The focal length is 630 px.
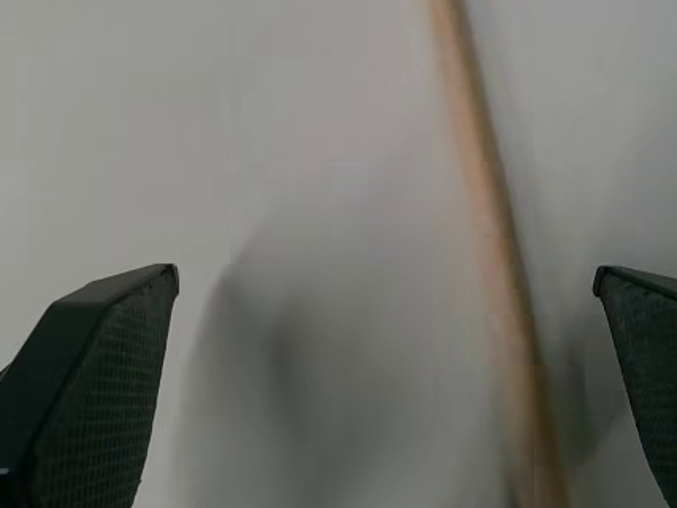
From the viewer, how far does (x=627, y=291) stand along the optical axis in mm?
90

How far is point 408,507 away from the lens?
98mm

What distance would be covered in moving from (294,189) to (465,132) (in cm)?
3.6

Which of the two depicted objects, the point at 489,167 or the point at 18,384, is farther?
the point at 489,167

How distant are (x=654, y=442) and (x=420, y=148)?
0.067 meters

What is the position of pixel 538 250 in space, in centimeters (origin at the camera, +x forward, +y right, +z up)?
(11.2, 3.6, 0.1)

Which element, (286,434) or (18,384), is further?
(286,434)

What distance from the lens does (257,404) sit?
10.7 cm

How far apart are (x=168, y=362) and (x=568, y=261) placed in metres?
0.073

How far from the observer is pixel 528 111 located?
126mm

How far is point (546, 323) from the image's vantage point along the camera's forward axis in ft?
0.351

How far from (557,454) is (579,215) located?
43mm

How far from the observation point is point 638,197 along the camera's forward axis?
0.374ft

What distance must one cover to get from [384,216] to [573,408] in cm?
4.7

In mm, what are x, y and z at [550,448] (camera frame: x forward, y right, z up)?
(99, 33, -31)

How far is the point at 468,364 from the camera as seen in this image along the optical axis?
0.344ft

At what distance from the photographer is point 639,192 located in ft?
0.375

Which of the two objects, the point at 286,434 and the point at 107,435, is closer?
the point at 107,435

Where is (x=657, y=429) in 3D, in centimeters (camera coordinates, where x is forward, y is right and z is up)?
(8.2, 4.2, -2.3)

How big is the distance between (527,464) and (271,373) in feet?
0.145

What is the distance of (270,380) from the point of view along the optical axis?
109 millimetres
